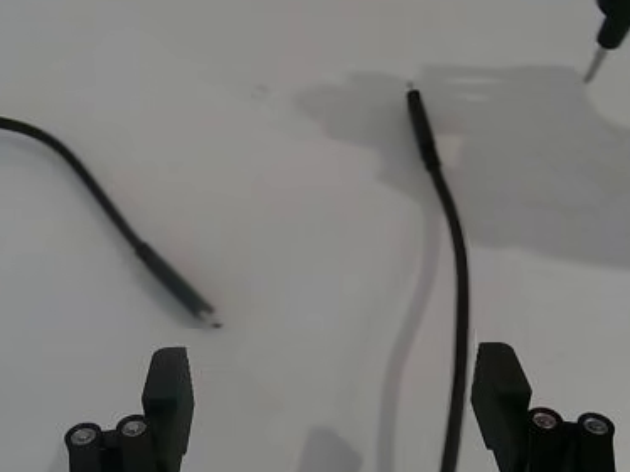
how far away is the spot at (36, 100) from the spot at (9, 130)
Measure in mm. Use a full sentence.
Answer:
The estimated distance from the spot at (36, 100) to the spot at (9, 130) is 17 millimeters.
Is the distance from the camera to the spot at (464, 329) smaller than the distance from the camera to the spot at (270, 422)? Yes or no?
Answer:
no
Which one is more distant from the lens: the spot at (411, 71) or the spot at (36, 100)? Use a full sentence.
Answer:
Comparing how far the spot at (411, 71) and the spot at (36, 100) are from the camera, the farther is the spot at (411, 71).
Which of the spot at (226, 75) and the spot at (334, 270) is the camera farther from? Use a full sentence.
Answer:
From the camera's viewpoint, the farther of the spot at (226, 75) and the spot at (334, 270) is the spot at (226, 75).
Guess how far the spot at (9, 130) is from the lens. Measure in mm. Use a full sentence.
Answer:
The estimated depth of the spot at (9, 130) from the camera is 276 millimeters.
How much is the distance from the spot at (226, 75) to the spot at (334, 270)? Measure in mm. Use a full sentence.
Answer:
The spot at (334, 270) lies at a distance from the spot at (226, 75) of about 110 millimeters.
